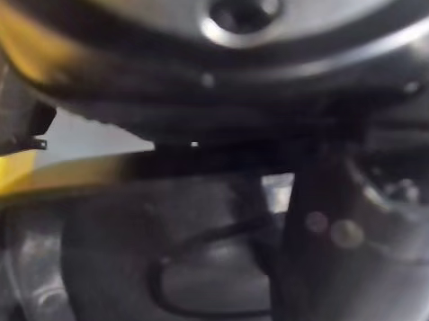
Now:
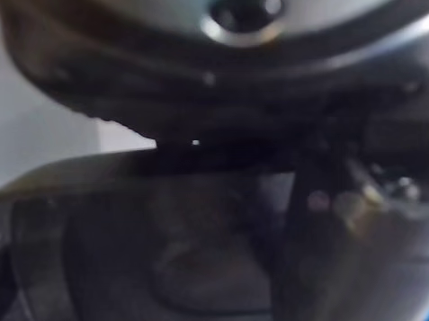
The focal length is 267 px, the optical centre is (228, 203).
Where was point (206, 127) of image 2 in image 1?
on the gripper
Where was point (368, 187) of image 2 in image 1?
on the gripper
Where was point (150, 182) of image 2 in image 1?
on the gripper
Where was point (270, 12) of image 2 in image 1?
on the gripper
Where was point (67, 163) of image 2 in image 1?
on the gripper
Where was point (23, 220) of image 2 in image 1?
on the gripper
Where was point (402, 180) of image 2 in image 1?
on the gripper
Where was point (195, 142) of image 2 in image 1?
on the gripper
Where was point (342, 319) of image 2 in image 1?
on the gripper
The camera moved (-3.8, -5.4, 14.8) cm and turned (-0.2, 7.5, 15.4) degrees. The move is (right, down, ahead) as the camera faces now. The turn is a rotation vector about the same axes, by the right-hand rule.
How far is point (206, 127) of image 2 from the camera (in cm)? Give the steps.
Same point in image 1: it moves with the camera, so can't triangulate
Depth by eye ≈ 6.3 cm
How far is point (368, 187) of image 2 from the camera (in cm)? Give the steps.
Same point in image 1: it moves with the camera, so can't triangulate
Depth by eye ≈ 3.8 cm
